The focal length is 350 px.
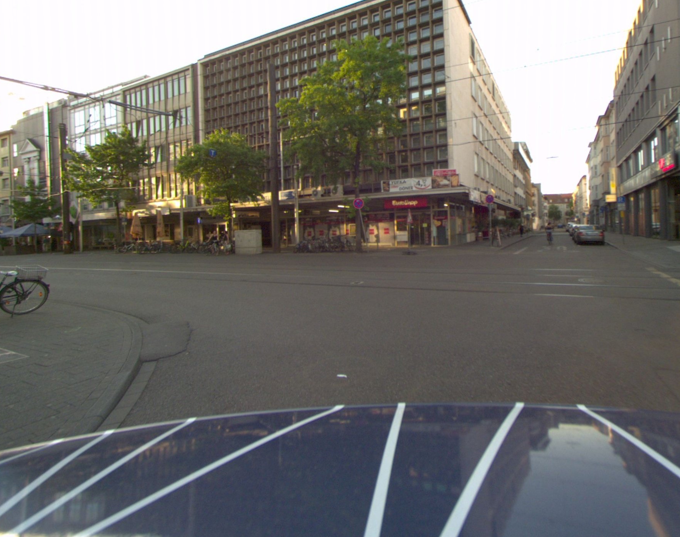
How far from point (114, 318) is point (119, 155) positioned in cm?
2927

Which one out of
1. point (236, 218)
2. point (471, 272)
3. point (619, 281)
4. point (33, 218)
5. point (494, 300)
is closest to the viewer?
point (494, 300)

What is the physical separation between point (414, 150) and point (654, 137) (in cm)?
1693

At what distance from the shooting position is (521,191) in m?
55.2

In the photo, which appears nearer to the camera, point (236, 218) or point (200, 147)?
point (200, 147)

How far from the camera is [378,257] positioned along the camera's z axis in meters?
19.0

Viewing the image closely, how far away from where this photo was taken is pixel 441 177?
67.9ft

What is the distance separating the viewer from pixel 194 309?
8.87m

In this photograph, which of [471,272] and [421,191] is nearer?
[471,272]

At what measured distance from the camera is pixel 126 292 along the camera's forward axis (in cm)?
1239

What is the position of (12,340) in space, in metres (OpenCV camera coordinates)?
(-5.24, 1.10, 6.99)

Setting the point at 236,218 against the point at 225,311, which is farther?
the point at 236,218

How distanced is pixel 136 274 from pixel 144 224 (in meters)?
25.7

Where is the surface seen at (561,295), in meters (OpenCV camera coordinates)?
(5.20, 0.66, 7.52)

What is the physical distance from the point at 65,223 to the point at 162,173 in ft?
56.9

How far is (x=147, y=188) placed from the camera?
142ft

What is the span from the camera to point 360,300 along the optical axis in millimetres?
8483

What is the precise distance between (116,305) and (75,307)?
1021 mm

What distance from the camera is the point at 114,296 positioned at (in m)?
11.7

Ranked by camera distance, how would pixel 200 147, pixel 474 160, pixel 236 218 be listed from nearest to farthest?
pixel 200 147 → pixel 474 160 → pixel 236 218

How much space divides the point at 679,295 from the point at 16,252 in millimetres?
56316

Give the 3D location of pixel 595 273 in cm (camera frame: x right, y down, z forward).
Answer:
(833, 23, 1019)

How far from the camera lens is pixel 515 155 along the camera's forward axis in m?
48.7
